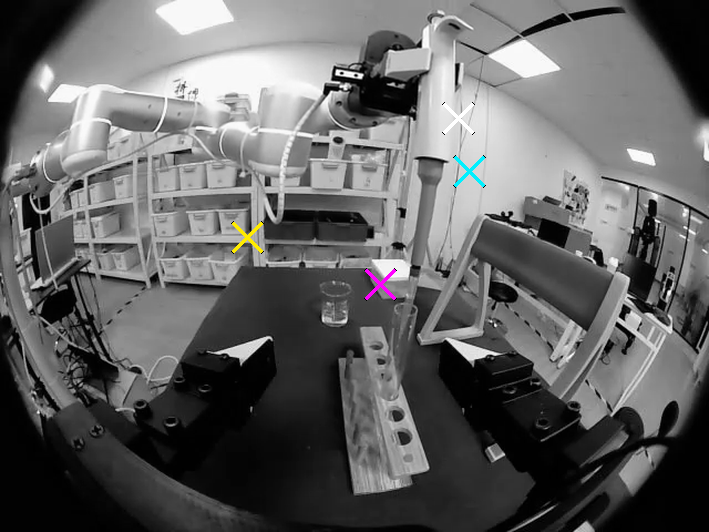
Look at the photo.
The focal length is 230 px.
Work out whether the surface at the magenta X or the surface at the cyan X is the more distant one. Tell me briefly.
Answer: The surface at the cyan X is more distant.
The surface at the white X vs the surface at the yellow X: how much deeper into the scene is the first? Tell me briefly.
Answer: Looks like 0.34 metres.
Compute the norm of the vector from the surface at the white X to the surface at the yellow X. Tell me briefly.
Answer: It's about 2.59 metres.
